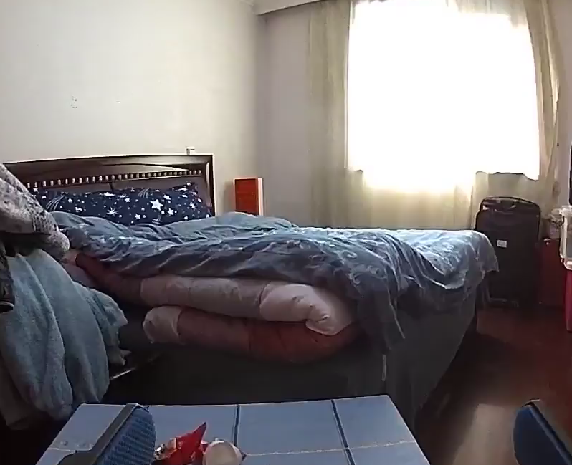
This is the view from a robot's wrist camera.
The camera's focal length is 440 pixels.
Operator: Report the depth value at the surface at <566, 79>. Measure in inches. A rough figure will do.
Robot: 102 in
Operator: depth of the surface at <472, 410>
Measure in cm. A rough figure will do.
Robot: 151 cm
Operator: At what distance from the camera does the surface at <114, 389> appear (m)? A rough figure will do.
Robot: 0.99 m
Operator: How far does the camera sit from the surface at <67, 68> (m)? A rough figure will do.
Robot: 2.33 m
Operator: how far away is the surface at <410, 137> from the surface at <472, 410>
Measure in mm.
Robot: 2299 mm
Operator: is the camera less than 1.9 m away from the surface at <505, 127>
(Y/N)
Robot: N
